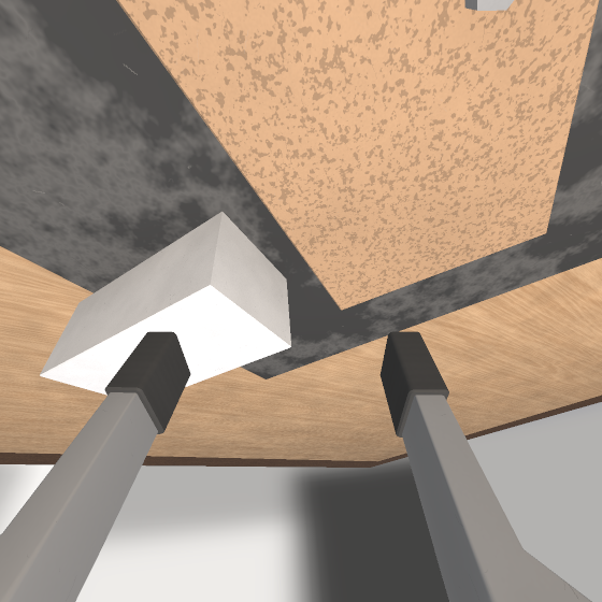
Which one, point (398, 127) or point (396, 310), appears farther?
point (396, 310)

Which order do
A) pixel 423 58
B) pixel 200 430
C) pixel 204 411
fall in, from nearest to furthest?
pixel 423 58 < pixel 204 411 < pixel 200 430

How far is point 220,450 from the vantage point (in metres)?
0.61

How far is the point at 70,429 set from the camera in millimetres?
423

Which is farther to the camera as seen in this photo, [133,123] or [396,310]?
[396,310]

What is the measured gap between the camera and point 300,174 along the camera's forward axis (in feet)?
0.34

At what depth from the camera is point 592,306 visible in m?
0.28

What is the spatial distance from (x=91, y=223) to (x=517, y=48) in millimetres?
202

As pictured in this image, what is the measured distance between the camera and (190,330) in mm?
148

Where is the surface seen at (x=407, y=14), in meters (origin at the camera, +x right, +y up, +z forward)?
(0.028, 0.075, 0.072)

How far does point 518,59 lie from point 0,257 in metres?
0.27

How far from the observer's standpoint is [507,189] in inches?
4.51

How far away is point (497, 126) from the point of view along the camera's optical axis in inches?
3.74

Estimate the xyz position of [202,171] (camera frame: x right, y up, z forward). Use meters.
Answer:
(-0.051, 0.067, 0.143)

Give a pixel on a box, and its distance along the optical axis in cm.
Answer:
[384,122], 9.1 cm

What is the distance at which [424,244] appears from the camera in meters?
0.13

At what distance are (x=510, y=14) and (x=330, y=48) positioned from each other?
0.05m

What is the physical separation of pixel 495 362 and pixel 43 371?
1.517ft
